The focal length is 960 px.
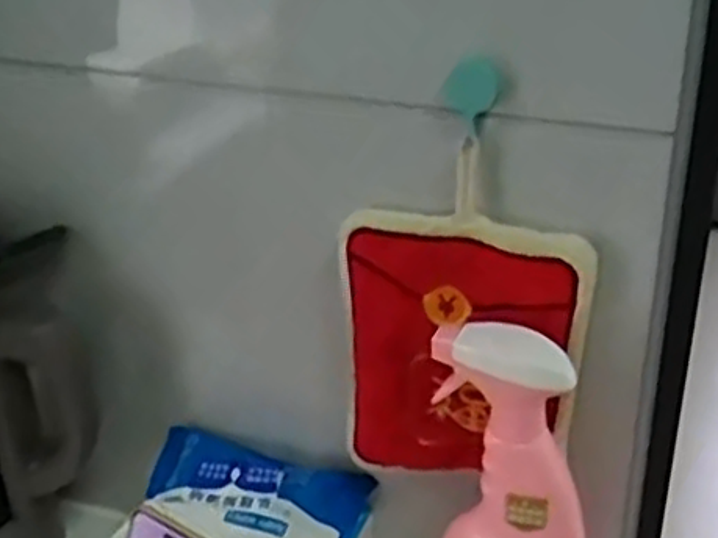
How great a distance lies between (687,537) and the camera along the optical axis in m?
1.84

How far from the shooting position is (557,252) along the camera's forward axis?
535mm

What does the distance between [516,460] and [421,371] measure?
0.09 m

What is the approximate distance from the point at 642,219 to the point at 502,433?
0.15m

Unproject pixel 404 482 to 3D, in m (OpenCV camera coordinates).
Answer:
(0.034, 0.155, 0.694)

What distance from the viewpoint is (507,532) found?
1.941 ft

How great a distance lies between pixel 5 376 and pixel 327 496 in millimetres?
238

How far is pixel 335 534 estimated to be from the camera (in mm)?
667

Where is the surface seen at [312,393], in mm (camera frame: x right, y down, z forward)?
(-33, 94, 729)

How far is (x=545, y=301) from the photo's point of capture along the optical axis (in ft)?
1.80

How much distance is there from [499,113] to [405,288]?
0.403 feet

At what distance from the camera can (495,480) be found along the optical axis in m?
0.58

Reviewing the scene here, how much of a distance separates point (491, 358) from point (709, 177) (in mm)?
254

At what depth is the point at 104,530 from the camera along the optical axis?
0.82 metres

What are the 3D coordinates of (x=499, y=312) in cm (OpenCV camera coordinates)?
(8.5, 2.6, 56.5)

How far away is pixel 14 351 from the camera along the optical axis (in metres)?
0.66

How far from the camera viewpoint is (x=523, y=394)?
54.1 cm

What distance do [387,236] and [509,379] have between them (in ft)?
0.37
